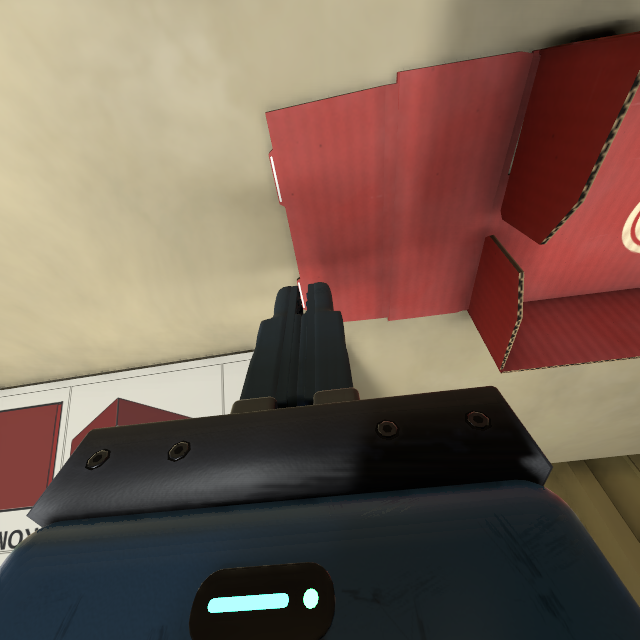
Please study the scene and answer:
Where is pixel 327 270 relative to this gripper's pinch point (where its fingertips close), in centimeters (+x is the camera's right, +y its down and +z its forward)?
(1.2, -3.0, 6.4)

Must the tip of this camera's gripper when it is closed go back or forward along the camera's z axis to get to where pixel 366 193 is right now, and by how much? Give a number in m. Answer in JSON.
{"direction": "forward", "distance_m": 0.028}

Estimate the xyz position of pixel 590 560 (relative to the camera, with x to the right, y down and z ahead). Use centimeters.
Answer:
(3.5, 3.1, 3.9)

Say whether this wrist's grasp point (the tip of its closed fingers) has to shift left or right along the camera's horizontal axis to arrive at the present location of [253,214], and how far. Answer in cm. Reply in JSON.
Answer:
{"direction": "left", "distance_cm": 3.6}

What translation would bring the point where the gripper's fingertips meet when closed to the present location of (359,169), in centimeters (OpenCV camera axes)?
(2.9, -8.1, 1.8)

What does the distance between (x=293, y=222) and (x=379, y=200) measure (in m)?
0.056

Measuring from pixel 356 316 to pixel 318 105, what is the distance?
14.9 centimetres

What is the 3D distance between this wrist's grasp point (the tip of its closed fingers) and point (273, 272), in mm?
78

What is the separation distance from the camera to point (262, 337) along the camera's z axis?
0.110 metres

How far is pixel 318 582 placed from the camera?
40 millimetres

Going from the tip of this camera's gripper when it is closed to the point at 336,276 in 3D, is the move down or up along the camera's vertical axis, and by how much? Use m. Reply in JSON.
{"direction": "up", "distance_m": 0.026}

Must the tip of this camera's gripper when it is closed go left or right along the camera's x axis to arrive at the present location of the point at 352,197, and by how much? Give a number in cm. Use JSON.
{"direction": "right", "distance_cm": 2.6}

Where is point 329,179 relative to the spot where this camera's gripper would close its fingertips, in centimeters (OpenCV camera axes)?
(1.2, -7.6, 2.1)

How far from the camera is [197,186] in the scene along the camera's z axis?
0.580 feet

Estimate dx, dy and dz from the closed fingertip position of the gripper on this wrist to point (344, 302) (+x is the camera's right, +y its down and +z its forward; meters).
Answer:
(0.026, -0.008, 0.085)

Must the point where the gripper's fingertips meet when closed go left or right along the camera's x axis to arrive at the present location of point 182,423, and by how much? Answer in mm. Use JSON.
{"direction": "left", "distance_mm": 25}

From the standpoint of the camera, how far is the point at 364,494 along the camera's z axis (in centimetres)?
5.1

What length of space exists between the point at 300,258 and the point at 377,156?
3.12 inches

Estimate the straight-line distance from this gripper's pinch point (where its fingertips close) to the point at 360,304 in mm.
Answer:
96

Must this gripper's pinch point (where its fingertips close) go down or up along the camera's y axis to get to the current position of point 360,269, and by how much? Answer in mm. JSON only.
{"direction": "up", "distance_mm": 31}
